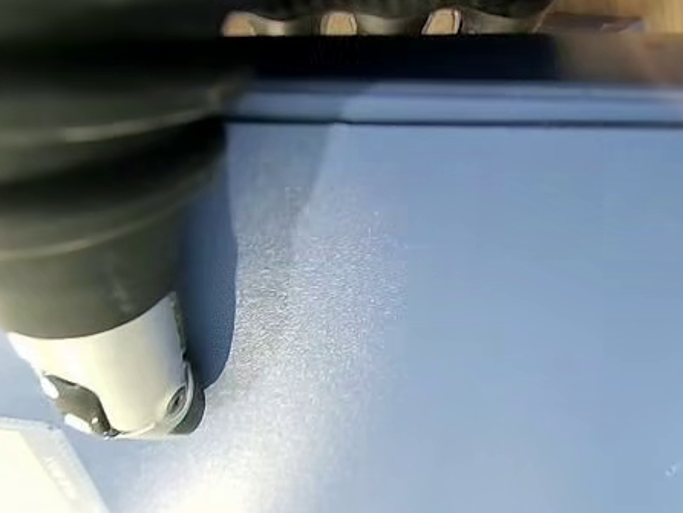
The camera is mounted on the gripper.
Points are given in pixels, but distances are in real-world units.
> How long would a straight line from pixel <222, 296> to pixel <138, 477> be?
About 65 mm apart.
> Range to pixel <35, 458>?
That's 118 mm.
> depth from camera for pixel <43, 253>
It's roughly 60 mm from the lens.
> Between pixel <54, 305> and pixel <138, 477>, which is nearer the lens?
Going with pixel <54, 305>.
> How far does pixel <222, 296> lie from the point of view of this shot?
It's roughly 89 mm from the lens.
> From where this photo was taken, how far away is pixel <665, 212>?
77 mm or so.
